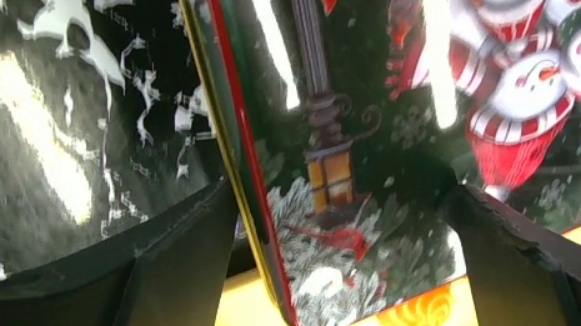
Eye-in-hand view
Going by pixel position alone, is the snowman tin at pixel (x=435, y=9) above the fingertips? Yes.
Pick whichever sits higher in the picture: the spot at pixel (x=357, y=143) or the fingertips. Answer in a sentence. In the picture, the spot at pixel (x=357, y=143) appears higher than the fingertips.
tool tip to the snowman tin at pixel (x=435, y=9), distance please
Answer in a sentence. The snowman tin at pixel (x=435, y=9) is located 61 millimetres from the end effector's fingertips.
